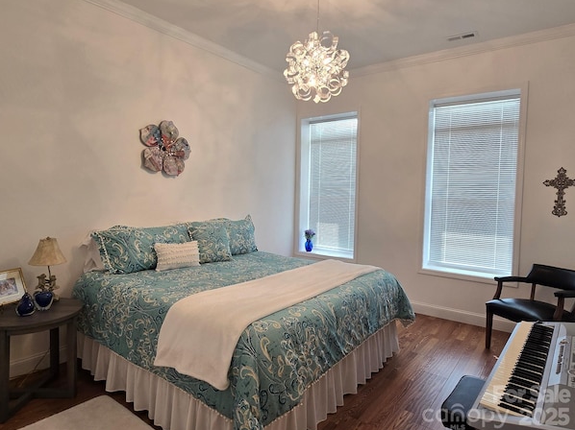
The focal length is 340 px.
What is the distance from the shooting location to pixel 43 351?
8.93 feet

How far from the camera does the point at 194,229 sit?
11.3ft

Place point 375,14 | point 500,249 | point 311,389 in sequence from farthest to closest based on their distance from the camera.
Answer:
point 500,249 → point 375,14 → point 311,389

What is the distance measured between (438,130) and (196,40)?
2943mm

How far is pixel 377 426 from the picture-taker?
6.98 feet

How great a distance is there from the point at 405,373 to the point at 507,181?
7.68 ft

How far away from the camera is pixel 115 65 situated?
3.05 m

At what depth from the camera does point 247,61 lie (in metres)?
4.24

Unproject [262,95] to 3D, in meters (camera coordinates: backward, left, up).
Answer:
(-4.52, 0.34, 1.59)

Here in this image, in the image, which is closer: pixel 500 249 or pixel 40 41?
pixel 40 41

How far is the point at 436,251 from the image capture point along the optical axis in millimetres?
4189

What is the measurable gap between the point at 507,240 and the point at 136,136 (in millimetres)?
3968

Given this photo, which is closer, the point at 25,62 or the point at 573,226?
the point at 25,62

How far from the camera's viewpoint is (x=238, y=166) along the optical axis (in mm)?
4285

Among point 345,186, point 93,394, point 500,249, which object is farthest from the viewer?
point 345,186

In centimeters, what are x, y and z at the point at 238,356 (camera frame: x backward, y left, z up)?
(-163, 23, -67)

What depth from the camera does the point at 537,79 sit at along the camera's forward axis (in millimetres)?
3401

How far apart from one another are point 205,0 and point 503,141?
330 cm

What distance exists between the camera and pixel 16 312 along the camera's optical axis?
2230mm

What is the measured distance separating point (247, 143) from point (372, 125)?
1.62m

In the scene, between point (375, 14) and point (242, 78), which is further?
point (242, 78)

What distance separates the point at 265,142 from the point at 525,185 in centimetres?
301

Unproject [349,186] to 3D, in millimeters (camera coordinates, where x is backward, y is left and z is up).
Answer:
(-4781, -863, 397)
